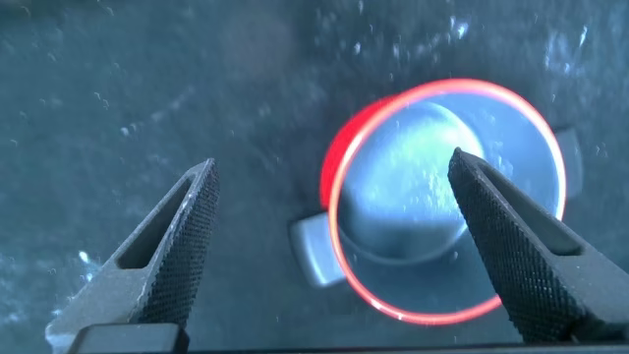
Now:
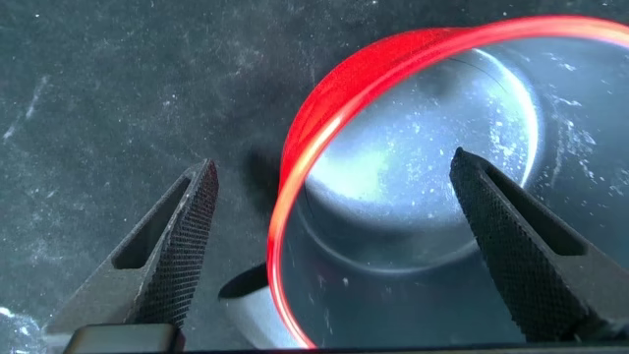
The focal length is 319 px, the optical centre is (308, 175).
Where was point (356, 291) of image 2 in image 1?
[361, 267]
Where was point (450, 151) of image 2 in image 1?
[430, 173]
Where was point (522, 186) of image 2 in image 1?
hidden
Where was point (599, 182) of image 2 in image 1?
hidden
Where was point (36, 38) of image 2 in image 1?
[196, 64]
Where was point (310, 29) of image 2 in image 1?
[352, 85]
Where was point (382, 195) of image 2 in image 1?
[383, 200]
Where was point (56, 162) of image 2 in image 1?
[176, 140]
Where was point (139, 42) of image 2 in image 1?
[254, 76]
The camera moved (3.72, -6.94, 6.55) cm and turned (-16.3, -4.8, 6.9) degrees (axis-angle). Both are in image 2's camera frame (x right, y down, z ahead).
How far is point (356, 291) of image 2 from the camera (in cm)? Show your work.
Same point in image 1: (361, 267)
Lens distortion: small
With the camera's turn undone = (361, 267) rotated by (16.3, 4.8, -6.9) degrees = (392, 166)
Parallax in y = 166 − 291 = -125 px
Pixels from centre = 166 − 175 = -9 px
Depth = (focal length × move down − pixels from centre × move ahead) ÷ parallax = (319 × (-6.94) − (-9) × 6.55) ÷ (-125) = (-2213.86 − (-58.95)) ÷ (-125) = -2154.91 ÷ (-125) = 17.2 cm
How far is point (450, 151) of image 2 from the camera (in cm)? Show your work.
Same point in image 1: (430, 173)
Lens distortion: small
With the camera's turn undone = (430, 173) rotated by (16.3, 4.8, -6.9) degrees = (462, 60)
Parallax in y = 60 − 151 = -91 px
Pixels from centre = 60 − 175 = -115 px
Depth = (focal length × move down − pixels from centre × move ahead) ÷ parallax = (319 × (-6.94) − (-115) × 6.55) ÷ (-91) = (-2213.86 − (-753.25)) ÷ (-91) = -1460.61 ÷ (-91) = 16.1 cm
